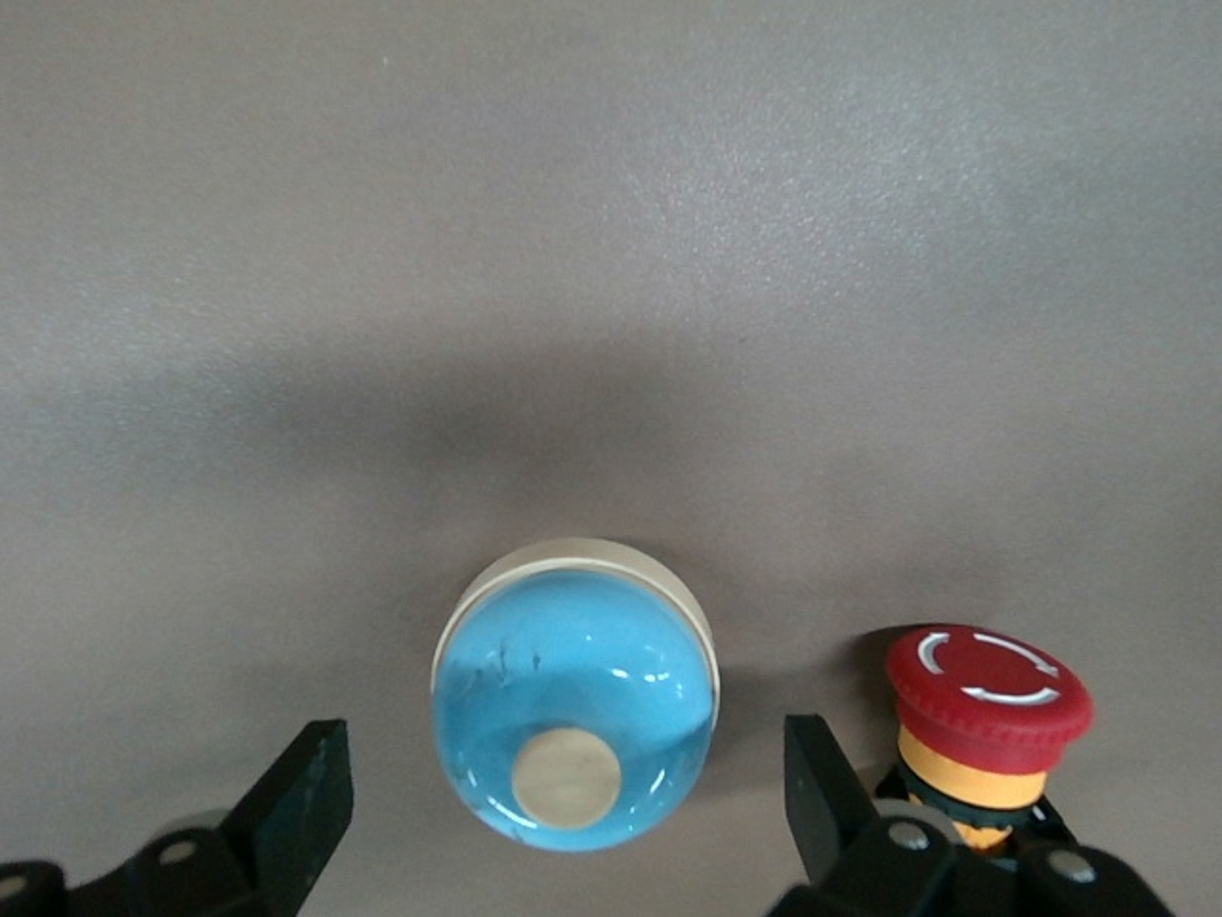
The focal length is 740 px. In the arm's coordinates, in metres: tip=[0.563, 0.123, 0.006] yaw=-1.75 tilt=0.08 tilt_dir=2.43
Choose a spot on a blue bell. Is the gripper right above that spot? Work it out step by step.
Blue bell: pixel (577, 692)
Where the gripper would land: (566, 730)
Gap right in the image ≈ 0.005 m
Gap up in the image ≈ 0.021 m
Image right, in the arm's axes = (cos(yaw), sin(yaw)) = (cos(-1.75), sin(-1.75)) = (-0.178, -0.984)
Image up, in the arm's axes = (-sin(yaw), cos(yaw)) = (0.984, -0.178)
Move = gap right × image right + gap up × image up = 0.005 × (-0.178, -0.984) + 0.021 × (0.984, -0.178) = (0.020, -0.009) m
Target = tip + move = (0.563, 0.123) + (0.020, -0.009) = (0.583, 0.114) m
Length of the move = √(0.020² + (-0.009)²) = 0.022 m
Lined up (within 0.02 m)? 0.022 ≥ 0.02, so no
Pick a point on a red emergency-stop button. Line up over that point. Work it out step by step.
Red emergency-stop button: pixel (986, 717)
Where the gripper would land: (566, 730)
Gap right in the image ≈ 0.083 m
Gap up in the image ≈ 0.015 m
Image right, in the arm's axes = (cos(yaw), sin(yaw)) = (cos(-1.75), sin(-1.75)) = (-0.178, -0.984)
Image up, in the arm's axes = (-sin(yaw), cos(yaw)) = (0.984, -0.178)
Move = gap right × image right + gap up × image up = 0.083 × (-0.178, -0.984) + 0.015 × (0.984, -0.178) = (0.000, -0.084) m
Target = tip + move = (0.563, 0.123) + (0.000, -0.084) = (0.563, 0.039) m
Length of the move = √(0.000² + (-0.084)²) = 0.084 m
Lined up before moving (within 0.02 m)? 0.084 ≥ 0.02, so no
